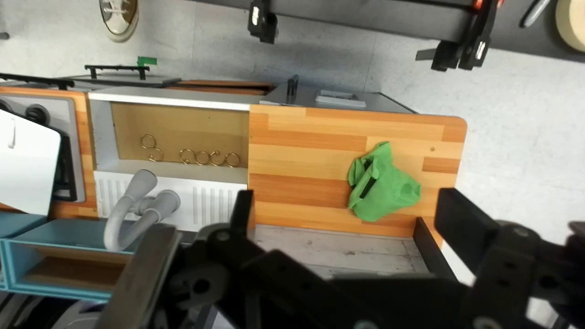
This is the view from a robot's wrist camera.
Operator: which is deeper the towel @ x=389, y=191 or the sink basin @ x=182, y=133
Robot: the sink basin
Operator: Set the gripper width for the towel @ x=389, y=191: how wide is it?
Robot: roughly 12.4 centimeters
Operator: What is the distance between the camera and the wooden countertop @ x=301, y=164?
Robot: roughly 66.0 centimeters
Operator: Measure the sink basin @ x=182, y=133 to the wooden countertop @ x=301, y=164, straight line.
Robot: roughly 29.4 centimeters
